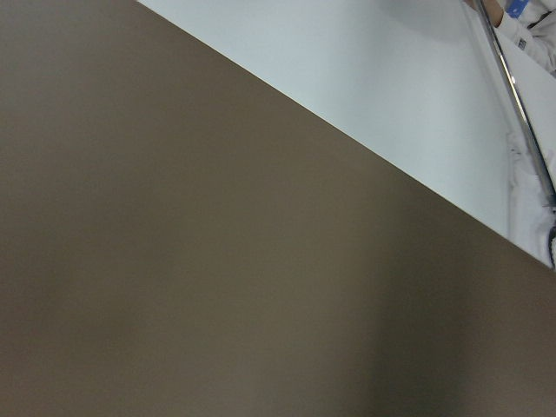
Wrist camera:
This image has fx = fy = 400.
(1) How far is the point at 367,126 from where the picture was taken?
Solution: About 55.1 cm.
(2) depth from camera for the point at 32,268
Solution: About 23.4 cm.
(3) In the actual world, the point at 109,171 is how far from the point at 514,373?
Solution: About 39.5 cm.
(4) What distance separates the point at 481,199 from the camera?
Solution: About 60.7 cm.
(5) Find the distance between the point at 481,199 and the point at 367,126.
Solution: About 21.8 cm.
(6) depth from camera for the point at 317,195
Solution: About 35.5 cm.
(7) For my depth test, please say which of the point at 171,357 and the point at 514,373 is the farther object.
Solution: The point at 514,373.
